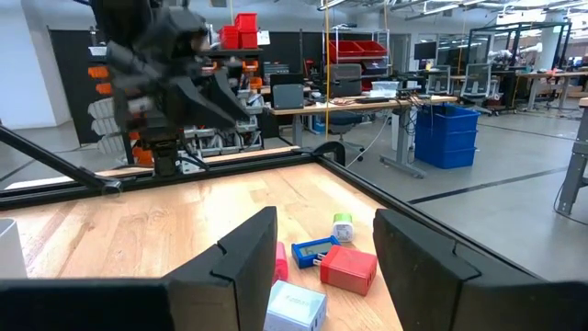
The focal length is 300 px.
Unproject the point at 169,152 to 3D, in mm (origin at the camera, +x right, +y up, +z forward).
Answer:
(-280, 30, 654)

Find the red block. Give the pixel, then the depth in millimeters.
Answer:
(349, 267), 333 millimeters

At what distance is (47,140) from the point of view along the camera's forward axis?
388.6 cm

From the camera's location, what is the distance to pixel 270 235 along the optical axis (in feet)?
0.290

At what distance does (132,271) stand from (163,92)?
0.762 feet

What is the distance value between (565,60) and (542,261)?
4.795 metres

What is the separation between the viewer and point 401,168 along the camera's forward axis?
9.710 ft

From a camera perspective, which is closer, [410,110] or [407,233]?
[407,233]

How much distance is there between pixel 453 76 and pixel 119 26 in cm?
511.6

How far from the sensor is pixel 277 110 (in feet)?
7.191

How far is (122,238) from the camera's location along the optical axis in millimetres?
453

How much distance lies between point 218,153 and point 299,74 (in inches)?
33.07

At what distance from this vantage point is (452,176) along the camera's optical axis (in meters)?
2.743

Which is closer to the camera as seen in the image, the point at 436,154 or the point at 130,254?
the point at 130,254

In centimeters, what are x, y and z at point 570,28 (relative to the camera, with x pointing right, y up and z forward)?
(424.1, 211.2, 455.8)

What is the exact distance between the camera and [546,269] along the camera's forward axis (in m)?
1.513

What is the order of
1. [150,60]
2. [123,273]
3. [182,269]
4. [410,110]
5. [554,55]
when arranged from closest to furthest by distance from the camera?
[182,269]
[150,60]
[123,273]
[410,110]
[554,55]

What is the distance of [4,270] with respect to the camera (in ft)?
1.046
